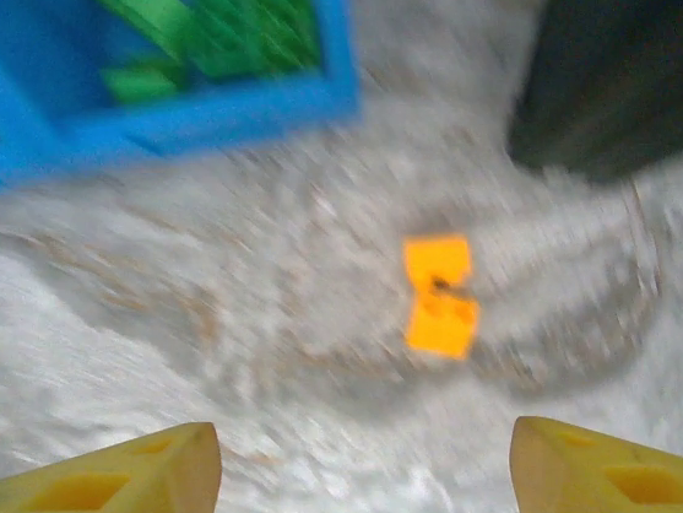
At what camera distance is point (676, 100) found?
14.2 centimetres

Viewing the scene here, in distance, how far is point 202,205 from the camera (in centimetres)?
28.1

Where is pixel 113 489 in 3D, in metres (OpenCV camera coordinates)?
(-0.034, 0.035, 0.072)

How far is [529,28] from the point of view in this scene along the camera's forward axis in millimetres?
277

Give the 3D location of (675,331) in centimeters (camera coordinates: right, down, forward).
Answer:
(18.8, 4.2, 25.9)

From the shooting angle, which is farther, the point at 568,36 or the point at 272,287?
the point at 272,287

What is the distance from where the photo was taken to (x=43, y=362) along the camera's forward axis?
0.916 ft

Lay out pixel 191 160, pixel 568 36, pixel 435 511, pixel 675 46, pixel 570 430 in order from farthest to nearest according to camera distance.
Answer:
pixel 191 160
pixel 435 511
pixel 568 36
pixel 675 46
pixel 570 430

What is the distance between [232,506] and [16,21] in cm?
25.8

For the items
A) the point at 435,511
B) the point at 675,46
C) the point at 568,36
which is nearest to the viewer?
the point at 675,46

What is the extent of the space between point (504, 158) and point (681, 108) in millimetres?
128

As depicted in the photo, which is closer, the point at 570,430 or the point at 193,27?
the point at 570,430

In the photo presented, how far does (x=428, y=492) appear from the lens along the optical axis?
0.261 meters

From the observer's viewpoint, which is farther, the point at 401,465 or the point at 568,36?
the point at 401,465

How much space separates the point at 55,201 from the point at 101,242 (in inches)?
1.46

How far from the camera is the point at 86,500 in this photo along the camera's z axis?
0.074 meters

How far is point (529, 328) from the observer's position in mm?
264

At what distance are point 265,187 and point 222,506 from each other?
18.2 centimetres

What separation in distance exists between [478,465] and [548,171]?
164 mm

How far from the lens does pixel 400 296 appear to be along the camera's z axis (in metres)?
0.270

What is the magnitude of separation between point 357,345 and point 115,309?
0.140 metres

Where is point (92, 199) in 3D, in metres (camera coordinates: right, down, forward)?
(-0.146, -0.033, 0.285)

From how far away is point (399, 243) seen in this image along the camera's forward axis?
10.73 inches
